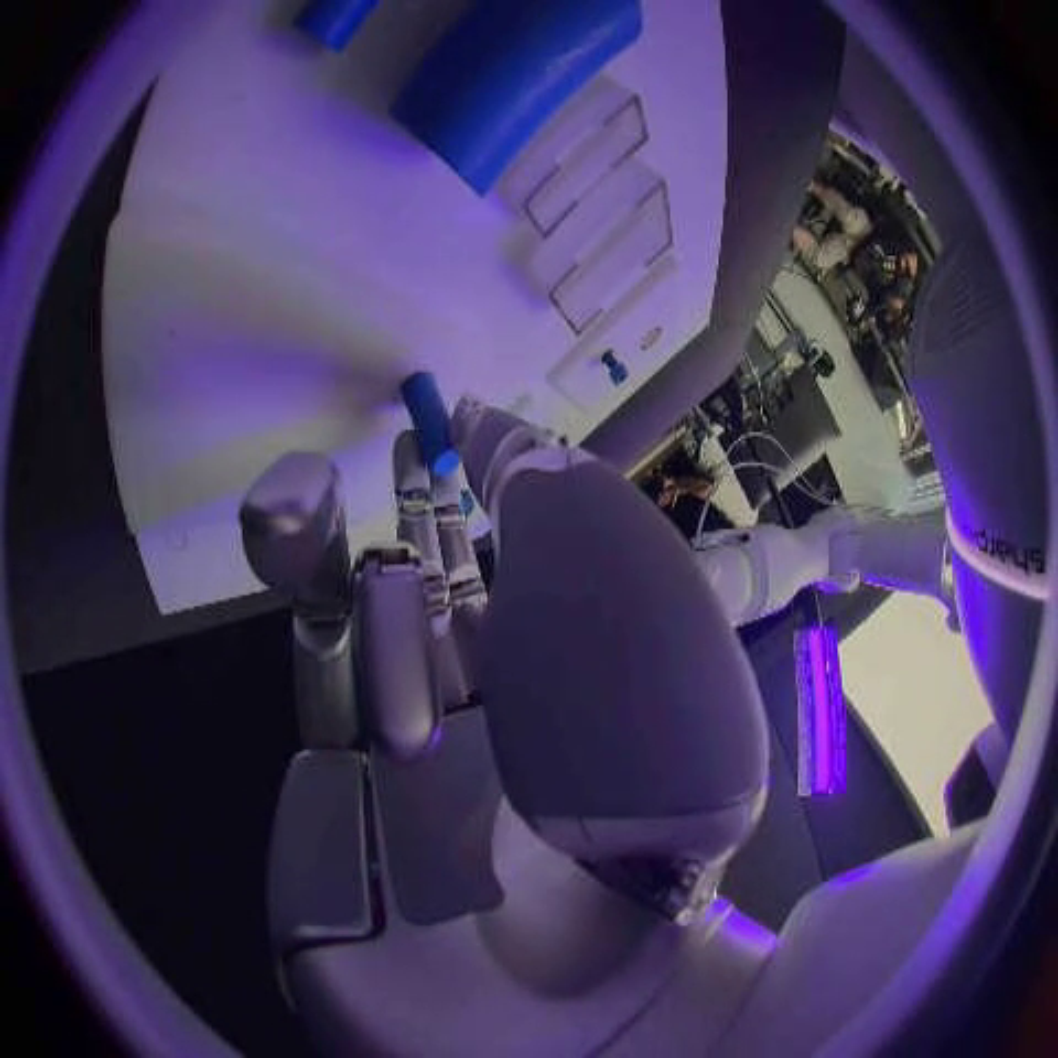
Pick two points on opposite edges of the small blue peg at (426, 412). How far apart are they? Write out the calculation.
Actual size: about 4.2 cm
Edges: (414, 373), (447, 476)
Apparent size = sqrt((447 - 414)^2 + (476 - 373)^2) = 108 px
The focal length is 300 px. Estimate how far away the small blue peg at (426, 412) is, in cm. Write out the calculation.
Depth = focal length * actual size / apparent size = 300 * 4.2 / 108 = 11.7 cm
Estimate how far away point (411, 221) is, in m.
0.074
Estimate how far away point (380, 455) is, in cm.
16.0
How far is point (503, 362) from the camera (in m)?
0.161
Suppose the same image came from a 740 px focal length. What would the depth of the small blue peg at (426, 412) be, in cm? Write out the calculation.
Depth = focal length * actual size / apparent size = 740 * 4.2 / 108 = 28.8 cm
